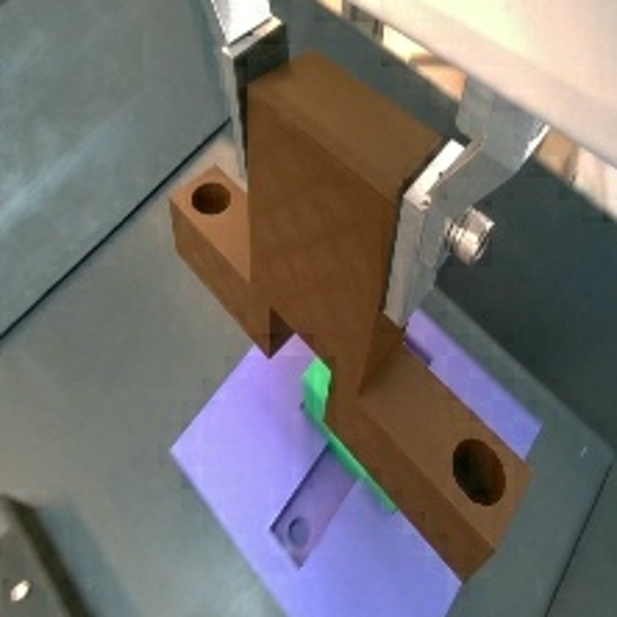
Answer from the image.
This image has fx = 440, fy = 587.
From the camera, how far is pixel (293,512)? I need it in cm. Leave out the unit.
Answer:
37.3
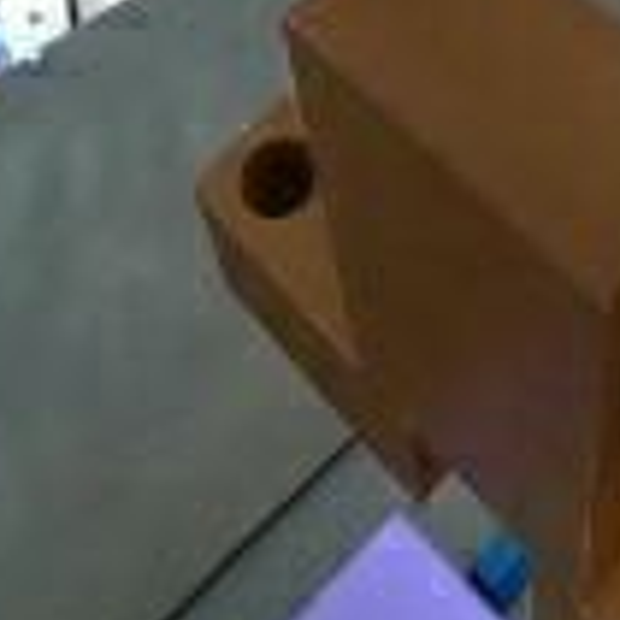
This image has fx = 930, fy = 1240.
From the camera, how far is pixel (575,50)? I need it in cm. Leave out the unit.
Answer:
13.5
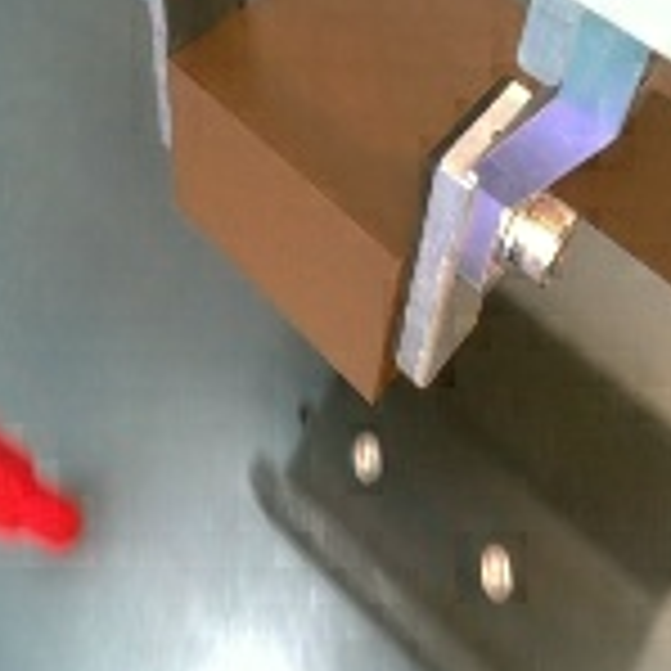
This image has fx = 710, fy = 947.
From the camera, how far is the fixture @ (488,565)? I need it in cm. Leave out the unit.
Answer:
23.7
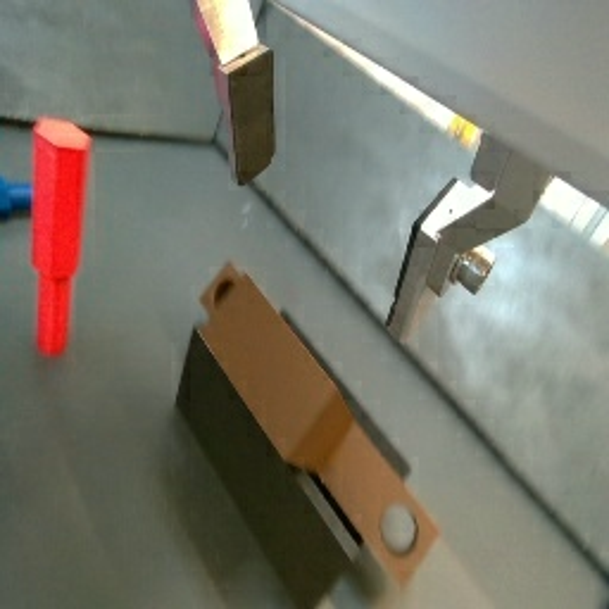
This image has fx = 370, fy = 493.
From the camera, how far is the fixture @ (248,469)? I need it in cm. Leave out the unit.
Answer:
19.3
